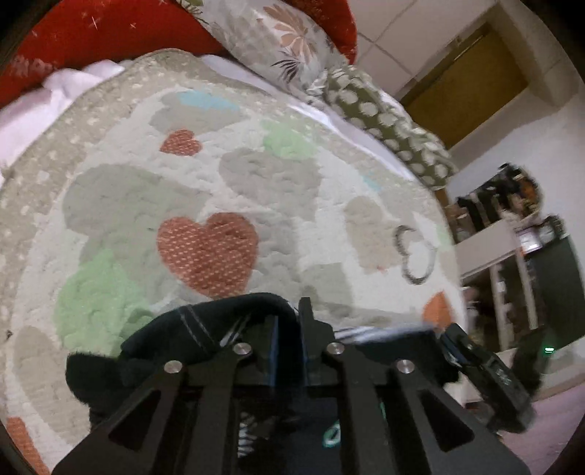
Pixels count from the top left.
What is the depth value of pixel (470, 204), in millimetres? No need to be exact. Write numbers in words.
One thousand five hundred ninety-five millimetres.
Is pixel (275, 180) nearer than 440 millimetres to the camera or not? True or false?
True.
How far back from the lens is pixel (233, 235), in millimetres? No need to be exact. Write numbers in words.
Two hundred millimetres.
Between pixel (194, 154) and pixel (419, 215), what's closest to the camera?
Pixel (194, 154).
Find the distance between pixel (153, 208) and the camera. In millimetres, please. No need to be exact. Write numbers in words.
One hundred seventy-one millimetres.
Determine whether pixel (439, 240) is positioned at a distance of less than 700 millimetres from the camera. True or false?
True.
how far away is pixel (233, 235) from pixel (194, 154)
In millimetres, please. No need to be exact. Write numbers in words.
One hundred three millimetres.
